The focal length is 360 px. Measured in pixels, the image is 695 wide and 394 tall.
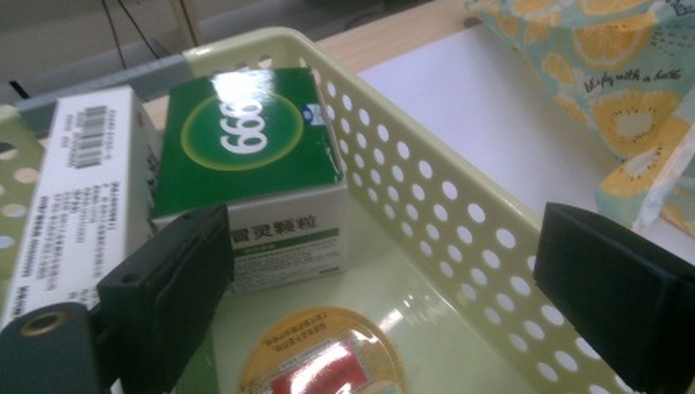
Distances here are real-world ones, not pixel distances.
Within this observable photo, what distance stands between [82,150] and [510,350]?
20.0 cm

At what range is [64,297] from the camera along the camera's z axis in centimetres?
9.7

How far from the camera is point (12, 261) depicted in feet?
0.627

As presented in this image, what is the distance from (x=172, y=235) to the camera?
2.93 inches

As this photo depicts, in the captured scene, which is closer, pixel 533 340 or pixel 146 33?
pixel 533 340

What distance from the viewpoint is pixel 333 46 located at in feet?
1.303

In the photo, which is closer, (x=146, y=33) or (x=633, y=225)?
(x=633, y=225)

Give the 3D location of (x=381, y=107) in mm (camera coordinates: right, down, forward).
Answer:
(16, -43, 170)

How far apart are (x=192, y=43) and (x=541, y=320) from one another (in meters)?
1.458

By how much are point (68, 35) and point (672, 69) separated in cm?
137.0

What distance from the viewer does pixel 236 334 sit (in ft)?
0.588

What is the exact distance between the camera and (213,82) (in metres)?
0.180

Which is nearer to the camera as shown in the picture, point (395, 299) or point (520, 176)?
point (395, 299)

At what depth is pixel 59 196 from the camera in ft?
0.384

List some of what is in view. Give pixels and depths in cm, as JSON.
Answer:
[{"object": "round gold-rimmed lid", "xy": [323, 357], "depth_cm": 15.0}, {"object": "glossy green box", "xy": [246, 130], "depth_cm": 16.0}, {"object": "white barcoded carton", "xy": [74, 197], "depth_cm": 11.7}]

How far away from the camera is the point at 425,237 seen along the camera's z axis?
18.4cm

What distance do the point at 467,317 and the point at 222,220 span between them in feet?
0.481

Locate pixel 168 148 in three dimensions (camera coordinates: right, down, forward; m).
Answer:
(-0.078, -0.021, 0.154)
